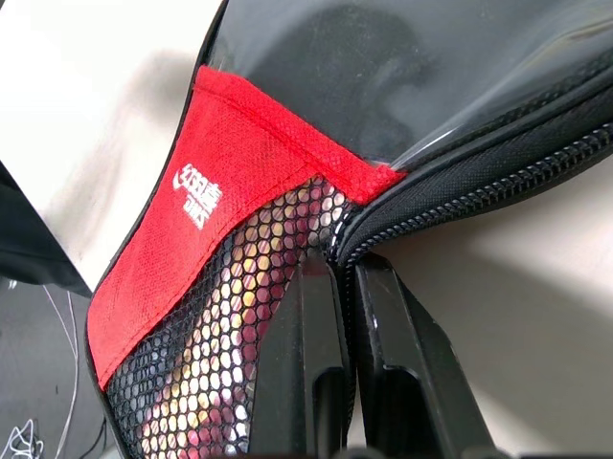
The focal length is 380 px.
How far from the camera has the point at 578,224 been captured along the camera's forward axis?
0.090 meters

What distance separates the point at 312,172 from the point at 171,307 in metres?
0.066

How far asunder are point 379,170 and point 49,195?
0.247m

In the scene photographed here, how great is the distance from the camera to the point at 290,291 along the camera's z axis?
7.7 centimetres

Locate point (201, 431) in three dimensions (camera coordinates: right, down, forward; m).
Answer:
(-0.027, 0.055, 0.102)

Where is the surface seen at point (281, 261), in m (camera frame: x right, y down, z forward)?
(-0.005, 0.008, 0.098)

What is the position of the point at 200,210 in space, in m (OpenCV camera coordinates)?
(-0.033, -0.006, 0.121)

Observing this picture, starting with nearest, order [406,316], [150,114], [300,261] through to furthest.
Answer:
1. [406,316]
2. [300,261]
3. [150,114]

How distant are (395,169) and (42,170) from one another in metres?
0.271

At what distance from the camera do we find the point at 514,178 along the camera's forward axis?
7.0cm

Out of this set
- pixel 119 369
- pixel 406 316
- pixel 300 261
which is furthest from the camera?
pixel 119 369

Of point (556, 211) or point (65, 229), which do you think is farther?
point (65, 229)

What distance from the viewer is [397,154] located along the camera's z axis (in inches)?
3.71

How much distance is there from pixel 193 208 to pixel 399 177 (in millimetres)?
71

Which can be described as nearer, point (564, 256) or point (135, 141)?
point (564, 256)

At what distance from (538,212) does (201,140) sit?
0.334 ft

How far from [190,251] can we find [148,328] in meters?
0.031

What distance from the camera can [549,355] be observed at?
88mm

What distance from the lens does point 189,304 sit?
118 millimetres

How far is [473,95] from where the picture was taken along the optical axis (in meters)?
0.084

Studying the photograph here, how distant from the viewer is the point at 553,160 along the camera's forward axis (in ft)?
0.223

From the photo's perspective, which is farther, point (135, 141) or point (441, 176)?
point (135, 141)

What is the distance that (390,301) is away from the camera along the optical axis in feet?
0.233
